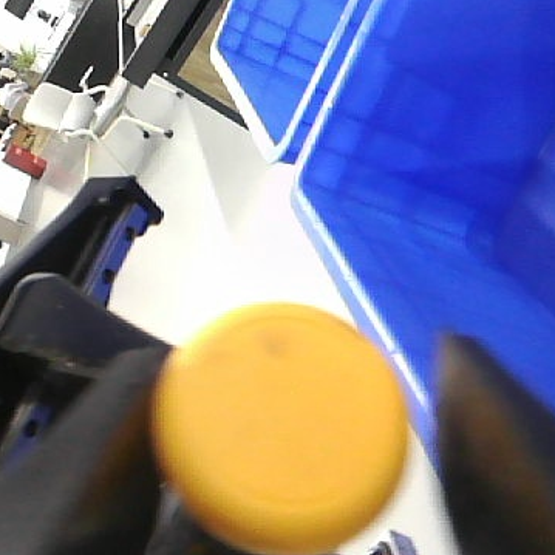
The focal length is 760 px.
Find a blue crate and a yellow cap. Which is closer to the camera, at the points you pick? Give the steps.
Blue crate: at (473, 130), depth: about 52.8 cm
Yellow cap: at (282, 413), depth: about 9.9 cm
Comparison: 9.9 < 52.8
Answer: yellow cap
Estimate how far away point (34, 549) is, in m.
0.066
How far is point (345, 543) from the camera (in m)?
0.096
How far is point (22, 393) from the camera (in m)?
0.196
